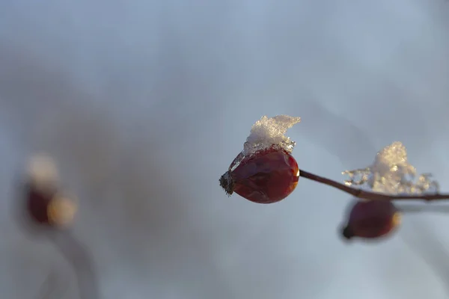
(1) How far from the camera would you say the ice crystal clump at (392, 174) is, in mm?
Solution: 129
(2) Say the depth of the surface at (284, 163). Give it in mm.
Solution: 136
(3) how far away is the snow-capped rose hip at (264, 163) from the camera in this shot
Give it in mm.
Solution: 137
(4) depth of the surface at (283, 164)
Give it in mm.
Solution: 136
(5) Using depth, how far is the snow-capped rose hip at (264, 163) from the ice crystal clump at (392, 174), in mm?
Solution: 28
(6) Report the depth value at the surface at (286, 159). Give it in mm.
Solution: 138
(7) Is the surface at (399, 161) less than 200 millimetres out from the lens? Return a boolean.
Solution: true
